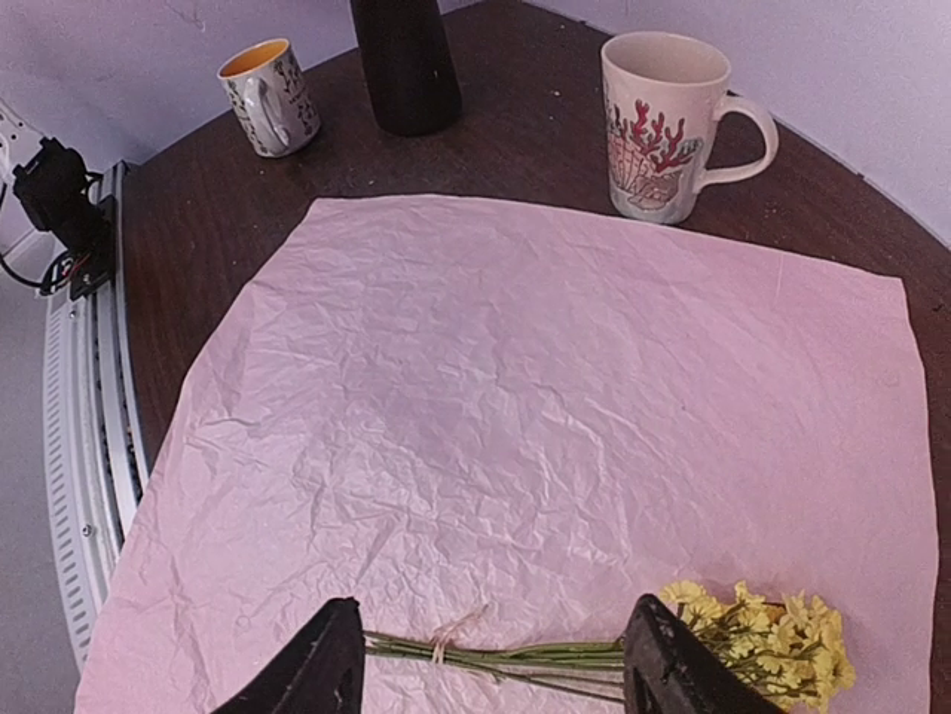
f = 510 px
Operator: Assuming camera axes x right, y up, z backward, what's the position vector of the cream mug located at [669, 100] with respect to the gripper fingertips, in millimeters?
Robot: (119, 219, -191)
